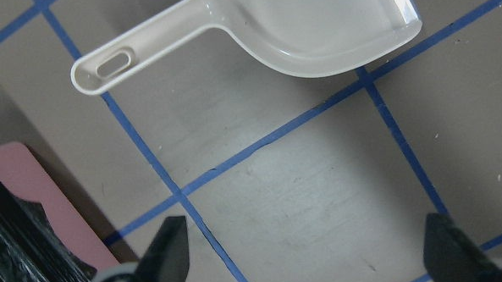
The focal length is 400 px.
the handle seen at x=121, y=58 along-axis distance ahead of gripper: 0.18 metres
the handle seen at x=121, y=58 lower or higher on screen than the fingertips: higher
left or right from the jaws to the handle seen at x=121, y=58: left
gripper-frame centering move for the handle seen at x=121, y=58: 0.15 metres to the left, 0.06 metres up
